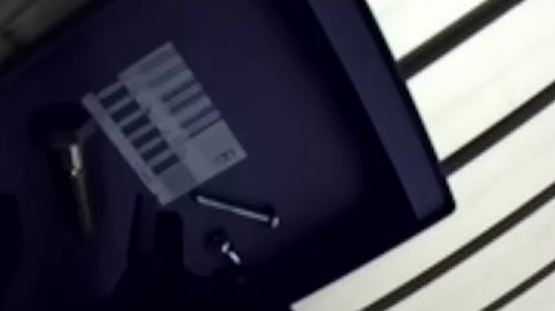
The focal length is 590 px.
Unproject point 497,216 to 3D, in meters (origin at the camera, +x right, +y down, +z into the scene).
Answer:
(0.102, 0.027, 0.257)

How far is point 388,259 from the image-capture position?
255mm

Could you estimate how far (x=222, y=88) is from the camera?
19.4 cm

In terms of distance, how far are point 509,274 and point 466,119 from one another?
9.8cm

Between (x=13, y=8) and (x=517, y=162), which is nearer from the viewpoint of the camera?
(x=13, y=8)

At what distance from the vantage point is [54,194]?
19.7 cm

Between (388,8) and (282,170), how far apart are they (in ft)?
0.23

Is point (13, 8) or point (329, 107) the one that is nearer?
point (13, 8)

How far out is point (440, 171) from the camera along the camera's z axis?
200mm

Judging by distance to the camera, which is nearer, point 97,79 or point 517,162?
point 97,79

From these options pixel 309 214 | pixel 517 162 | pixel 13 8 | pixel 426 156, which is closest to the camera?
pixel 13 8

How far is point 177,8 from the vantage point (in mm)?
178

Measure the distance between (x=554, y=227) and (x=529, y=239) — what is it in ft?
0.05

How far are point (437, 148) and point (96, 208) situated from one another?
134 mm

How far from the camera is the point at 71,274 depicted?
21.6cm

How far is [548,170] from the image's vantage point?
9.92 inches

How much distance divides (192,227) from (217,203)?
0.01 meters

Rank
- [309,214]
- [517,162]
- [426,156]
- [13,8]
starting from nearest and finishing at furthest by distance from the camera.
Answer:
1. [13,8]
2. [426,156]
3. [309,214]
4. [517,162]

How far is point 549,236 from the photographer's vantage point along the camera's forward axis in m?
0.27

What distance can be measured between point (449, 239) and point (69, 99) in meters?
0.17

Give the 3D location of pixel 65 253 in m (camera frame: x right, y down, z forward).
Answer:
(-0.080, 0.037, 0.211)

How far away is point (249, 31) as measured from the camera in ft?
0.61

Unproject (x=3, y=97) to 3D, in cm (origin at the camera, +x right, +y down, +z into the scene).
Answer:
(-9.0, -1.9, 17.9)
